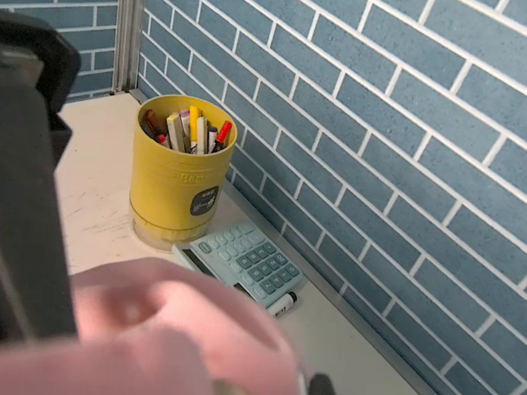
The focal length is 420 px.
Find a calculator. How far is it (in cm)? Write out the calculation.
Pixel: (237, 254)
Edges: (205, 236), (298, 286)
Size in the image = sqrt((298 - 205)**2 + (286 - 236)**2) = 106 px
Physical size ~ 13.8 cm
Distance from the camera = focal length * physical size / size in the image = 420 * 13.8 / 106 = 54.7 cm
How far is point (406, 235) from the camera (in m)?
0.508
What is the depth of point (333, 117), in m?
0.538
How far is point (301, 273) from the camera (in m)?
0.574
